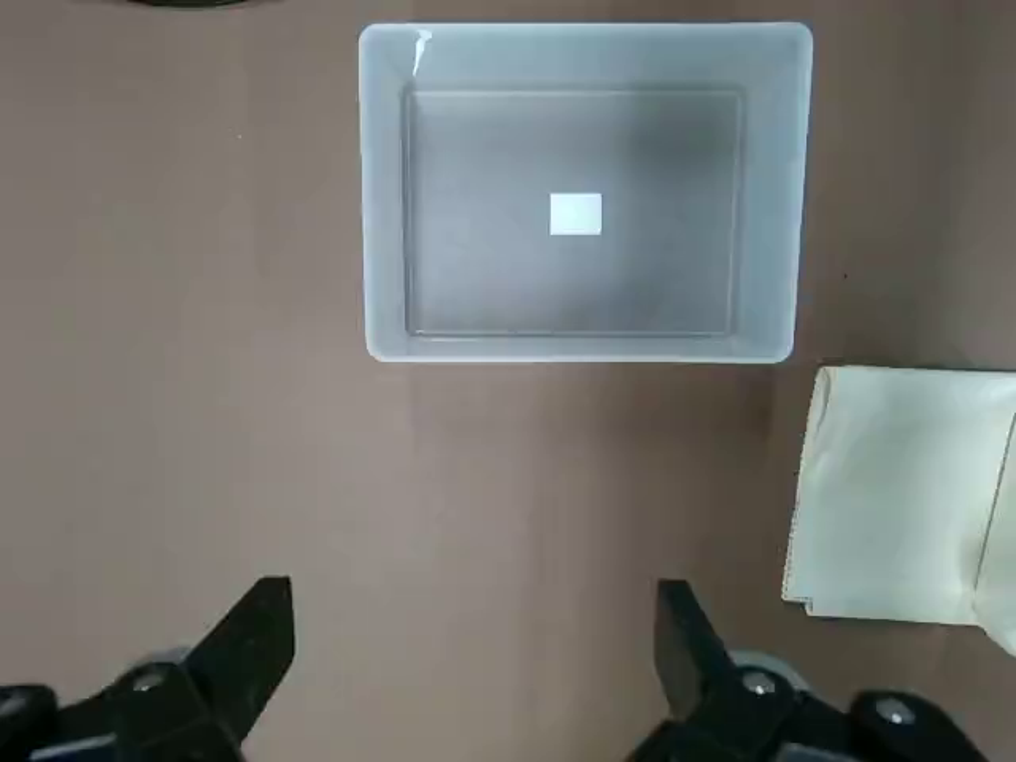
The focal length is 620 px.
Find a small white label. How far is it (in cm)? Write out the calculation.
Position in the image: (577, 213)
Edge pixels: (550, 214), (600, 214)
Span in the image = 600 - 550 = 50 px
Physical span ≈ 4.5 cm
Depth = focal length · physical span / span in the image = 620 · 4.5 / 50 = 55.8 cm
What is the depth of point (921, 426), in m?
0.556
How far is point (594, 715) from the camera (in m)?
0.615
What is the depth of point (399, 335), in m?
0.534
